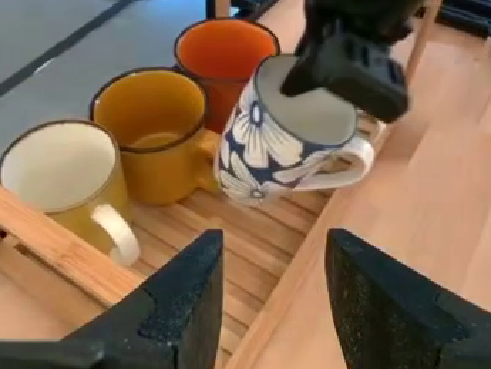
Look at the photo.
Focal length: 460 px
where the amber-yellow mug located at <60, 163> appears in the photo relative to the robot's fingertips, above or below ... above
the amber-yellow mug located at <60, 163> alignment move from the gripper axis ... 5.8 inches left and 2.7 inches down
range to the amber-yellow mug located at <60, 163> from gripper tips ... 11.7 inches
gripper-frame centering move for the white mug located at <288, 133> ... 1.1 inches right and 1.1 inches down
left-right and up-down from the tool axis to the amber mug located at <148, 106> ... 3.8 inches left and 1.9 inches down
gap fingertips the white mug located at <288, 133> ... 7.9 inches
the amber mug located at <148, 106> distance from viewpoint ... 18.8 inches
